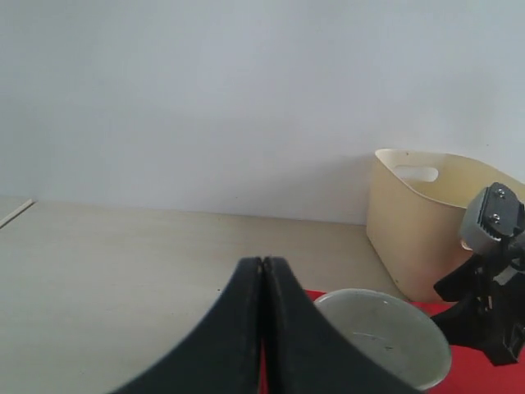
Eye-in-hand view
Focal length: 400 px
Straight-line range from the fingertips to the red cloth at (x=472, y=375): 38.0 cm.
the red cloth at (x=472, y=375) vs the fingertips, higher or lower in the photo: Lower.
